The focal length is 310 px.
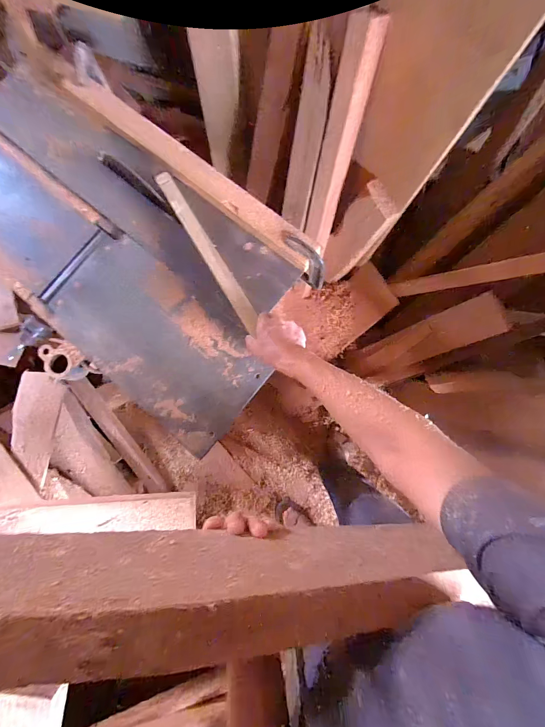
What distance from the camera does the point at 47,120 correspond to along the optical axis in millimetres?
745

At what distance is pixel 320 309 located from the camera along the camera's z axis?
3.578 feet

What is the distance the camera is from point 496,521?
0.222m

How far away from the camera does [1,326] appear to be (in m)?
1.068

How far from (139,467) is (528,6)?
1471mm

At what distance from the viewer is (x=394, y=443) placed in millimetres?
331

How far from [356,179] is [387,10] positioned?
0.960 ft

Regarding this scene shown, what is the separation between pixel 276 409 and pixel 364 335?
0.477m

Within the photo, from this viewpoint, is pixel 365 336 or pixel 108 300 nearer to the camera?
pixel 108 300

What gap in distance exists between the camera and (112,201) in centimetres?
74.1

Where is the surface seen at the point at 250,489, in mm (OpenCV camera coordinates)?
(-87, 504, 1237)

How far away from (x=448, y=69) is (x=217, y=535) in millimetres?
871

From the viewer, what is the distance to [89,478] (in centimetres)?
104.3

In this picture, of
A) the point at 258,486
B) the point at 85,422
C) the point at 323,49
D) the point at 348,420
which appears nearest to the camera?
the point at 348,420

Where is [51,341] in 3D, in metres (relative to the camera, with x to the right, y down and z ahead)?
(-0.605, -0.059, 0.848)

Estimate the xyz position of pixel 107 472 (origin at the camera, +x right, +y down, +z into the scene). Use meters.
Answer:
(-0.584, 0.385, 1.095)

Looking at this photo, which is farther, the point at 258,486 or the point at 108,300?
the point at 258,486

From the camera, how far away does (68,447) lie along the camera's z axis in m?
1.007

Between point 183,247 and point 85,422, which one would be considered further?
point 85,422

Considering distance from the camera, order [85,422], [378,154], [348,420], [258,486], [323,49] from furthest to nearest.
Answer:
[258,486], [85,422], [378,154], [323,49], [348,420]

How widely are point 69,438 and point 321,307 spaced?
3.102 ft

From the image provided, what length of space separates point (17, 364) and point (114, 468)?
1.652 feet

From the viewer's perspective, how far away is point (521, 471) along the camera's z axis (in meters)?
0.796
